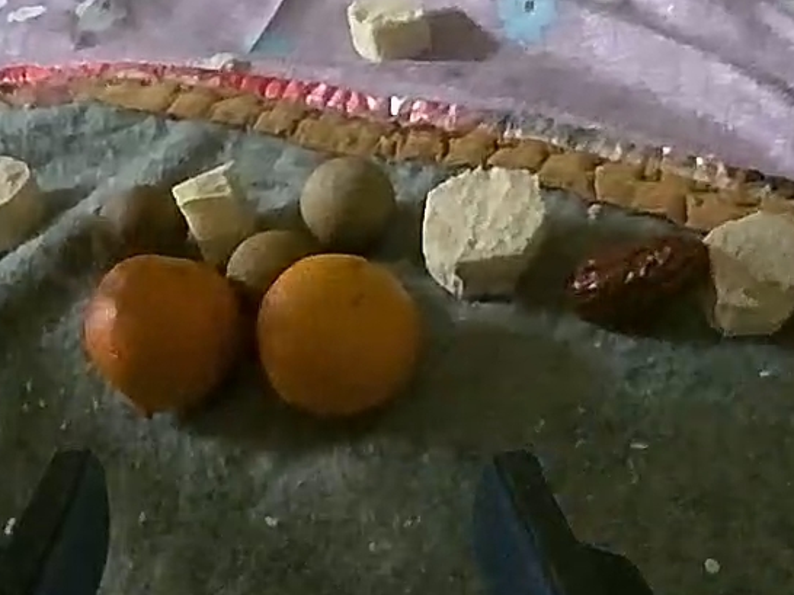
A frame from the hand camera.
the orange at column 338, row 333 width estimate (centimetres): 3.2
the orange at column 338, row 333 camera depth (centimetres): 17.4
